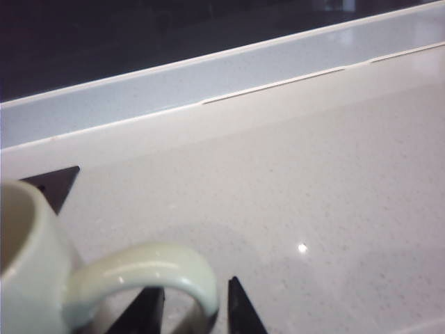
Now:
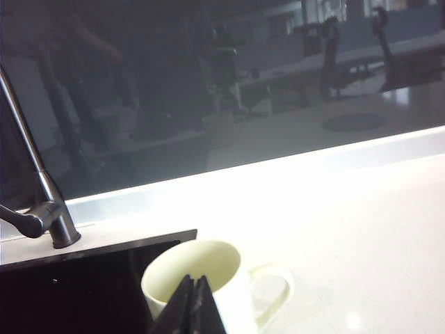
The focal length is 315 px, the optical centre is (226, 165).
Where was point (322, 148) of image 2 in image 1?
[280, 36]
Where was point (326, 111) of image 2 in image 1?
out of view
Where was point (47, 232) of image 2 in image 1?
out of view
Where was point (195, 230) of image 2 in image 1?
[74, 168]
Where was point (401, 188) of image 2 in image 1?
[396, 86]
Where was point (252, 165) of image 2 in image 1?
[174, 65]
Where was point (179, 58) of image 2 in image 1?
out of view
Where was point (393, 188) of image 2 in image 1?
[384, 87]
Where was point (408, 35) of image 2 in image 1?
out of view
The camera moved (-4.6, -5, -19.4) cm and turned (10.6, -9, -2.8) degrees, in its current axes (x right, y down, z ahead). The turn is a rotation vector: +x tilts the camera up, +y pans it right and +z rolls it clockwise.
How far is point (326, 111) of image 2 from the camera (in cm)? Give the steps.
In image 1: out of view, so can't triangulate
Estimated depth ≈ 58.8 cm
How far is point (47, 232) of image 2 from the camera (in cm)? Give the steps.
In image 1: out of view, so can't triangulate
Estimated depth ≈ 61.9 cm
